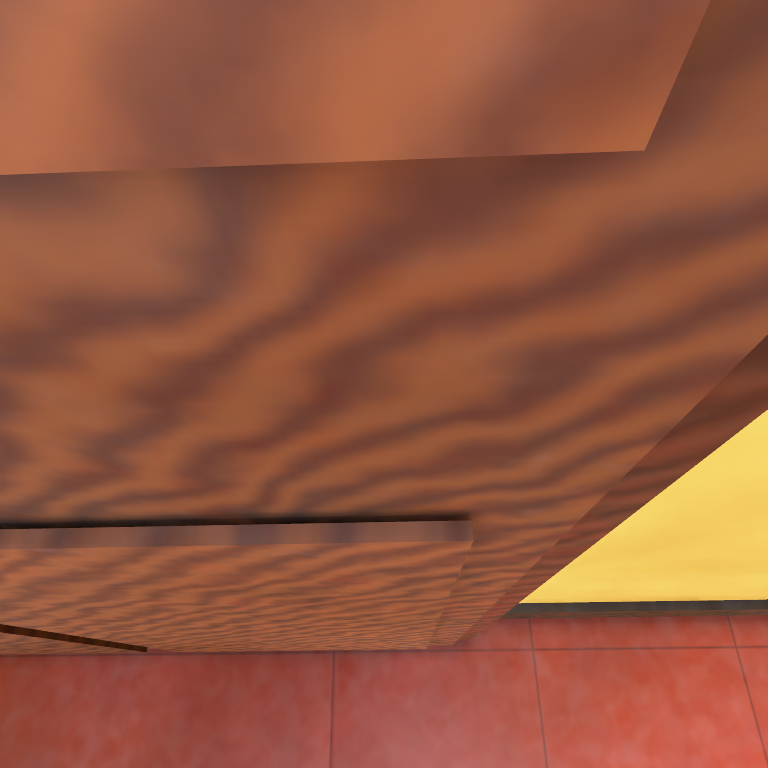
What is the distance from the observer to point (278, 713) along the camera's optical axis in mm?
1164

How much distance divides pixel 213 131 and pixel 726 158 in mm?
83

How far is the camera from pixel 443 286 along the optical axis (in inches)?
4.97

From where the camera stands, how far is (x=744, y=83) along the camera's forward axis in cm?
8.4

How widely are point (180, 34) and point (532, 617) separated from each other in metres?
1.313

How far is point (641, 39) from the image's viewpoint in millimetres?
63

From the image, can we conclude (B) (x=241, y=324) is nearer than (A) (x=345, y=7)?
No

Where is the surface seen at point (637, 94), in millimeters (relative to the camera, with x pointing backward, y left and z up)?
(-69, -31, 35)

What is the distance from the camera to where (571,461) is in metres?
0.225

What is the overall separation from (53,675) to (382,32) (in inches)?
59.09

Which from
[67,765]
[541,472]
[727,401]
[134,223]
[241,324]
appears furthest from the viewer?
[67,765]

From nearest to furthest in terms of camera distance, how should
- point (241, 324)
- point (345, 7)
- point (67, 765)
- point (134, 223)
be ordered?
point (345, 7) → point (134, 223) → point (241, 324) → point (67, 765)

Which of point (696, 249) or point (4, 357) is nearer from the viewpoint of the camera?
point (696, 249)

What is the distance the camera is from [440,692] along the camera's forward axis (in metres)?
1.170

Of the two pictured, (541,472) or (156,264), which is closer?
(156,264)

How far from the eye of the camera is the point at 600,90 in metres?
0.069

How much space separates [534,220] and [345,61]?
0.180ft

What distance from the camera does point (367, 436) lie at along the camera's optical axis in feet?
0.660

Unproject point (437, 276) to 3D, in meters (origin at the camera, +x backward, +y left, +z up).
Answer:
(-0.123, -0.012, 0.023)

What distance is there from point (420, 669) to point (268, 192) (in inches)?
49.72

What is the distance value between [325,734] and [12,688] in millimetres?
673

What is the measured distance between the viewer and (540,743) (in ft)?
3.681

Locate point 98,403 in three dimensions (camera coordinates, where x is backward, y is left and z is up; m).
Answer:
(-0.176, 0.088, -0.006)
